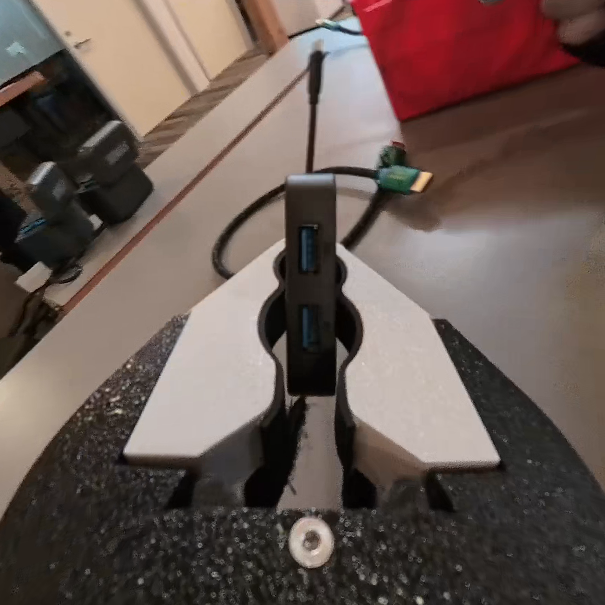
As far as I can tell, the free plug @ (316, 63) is 0.493 metres from the camera.
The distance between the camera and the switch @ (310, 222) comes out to 0.093 metres.
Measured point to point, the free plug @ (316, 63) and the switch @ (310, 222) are 0.507 metres apart.
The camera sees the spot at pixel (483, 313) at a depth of 0.178 metres.
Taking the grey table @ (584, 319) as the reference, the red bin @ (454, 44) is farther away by 0.116 metres.
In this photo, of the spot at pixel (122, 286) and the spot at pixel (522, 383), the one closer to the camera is the spot at pixel (522, 383).
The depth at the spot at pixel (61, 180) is 0.412 metres.
